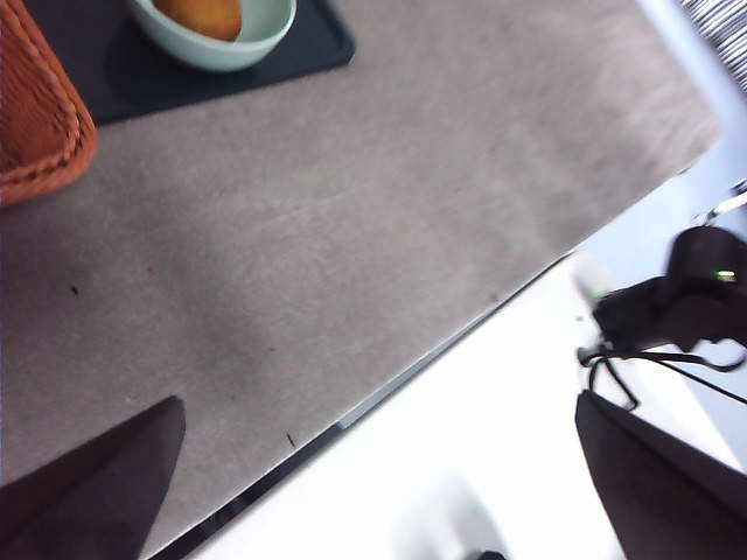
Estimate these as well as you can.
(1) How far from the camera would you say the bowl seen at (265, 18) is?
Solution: 41.3 centimetres.
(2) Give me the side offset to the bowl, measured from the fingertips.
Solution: 9.2 centimetres to the left.
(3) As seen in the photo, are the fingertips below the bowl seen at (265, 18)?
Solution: Yes.
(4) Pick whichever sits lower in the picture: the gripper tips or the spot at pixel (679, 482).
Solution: The spot at pixel (679, 482).
